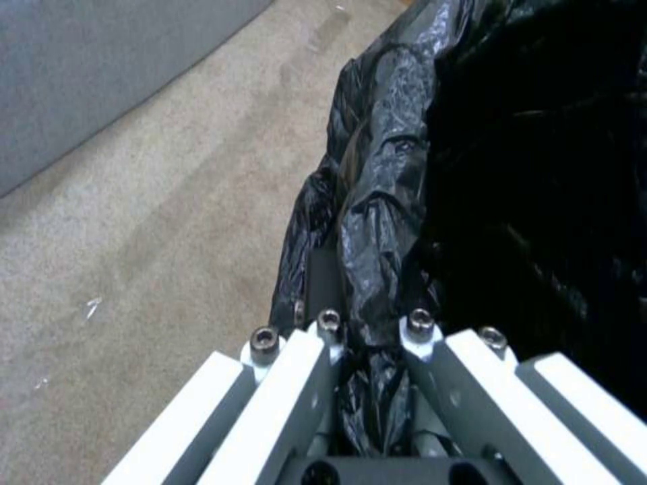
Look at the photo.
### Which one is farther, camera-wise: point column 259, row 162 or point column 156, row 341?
Point column 259, row 162.

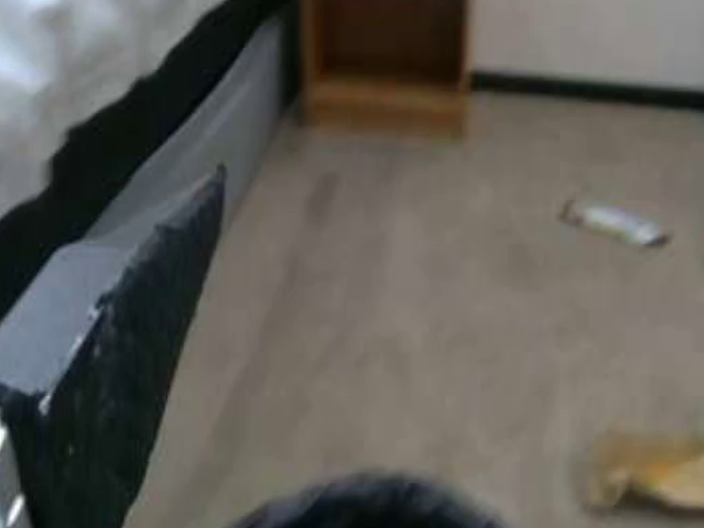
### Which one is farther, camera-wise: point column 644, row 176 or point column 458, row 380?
Point column 644, row 176.

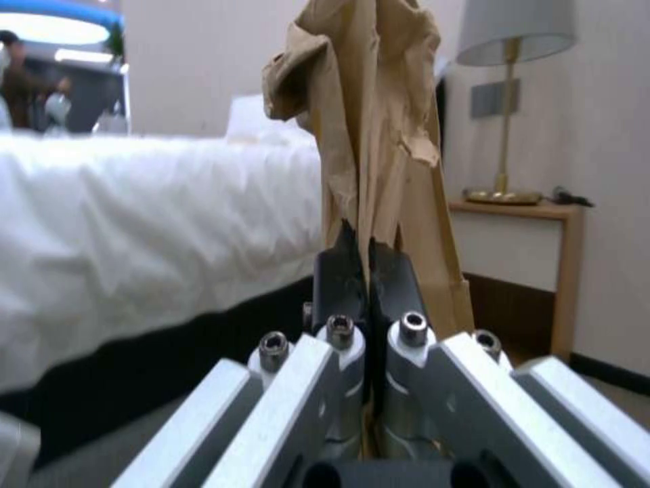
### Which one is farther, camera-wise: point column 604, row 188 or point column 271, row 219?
Point column 604, row 188.

